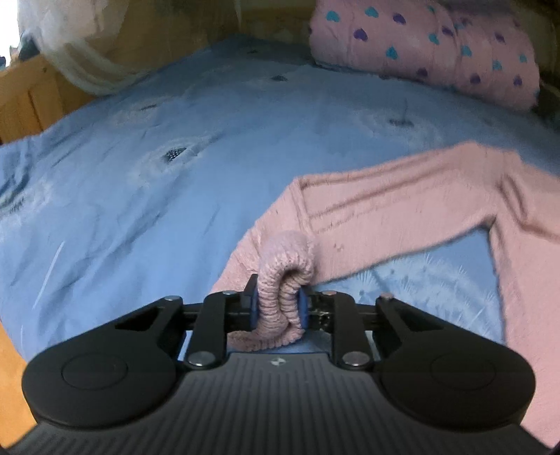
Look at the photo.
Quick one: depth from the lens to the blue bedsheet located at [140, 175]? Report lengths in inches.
12
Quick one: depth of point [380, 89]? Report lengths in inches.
23
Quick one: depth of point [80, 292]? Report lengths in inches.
7
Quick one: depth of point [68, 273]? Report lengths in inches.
7
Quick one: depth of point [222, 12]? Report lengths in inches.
41
